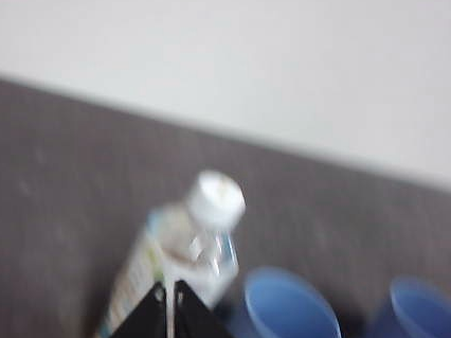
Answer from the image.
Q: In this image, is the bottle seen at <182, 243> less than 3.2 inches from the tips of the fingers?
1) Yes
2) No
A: 2) No
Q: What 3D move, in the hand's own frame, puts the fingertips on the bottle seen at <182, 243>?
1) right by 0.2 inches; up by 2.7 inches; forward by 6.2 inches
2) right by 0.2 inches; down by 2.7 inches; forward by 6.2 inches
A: 2) right by 0.2 inches; down by 2.7 inches; forward by 6.2 inches
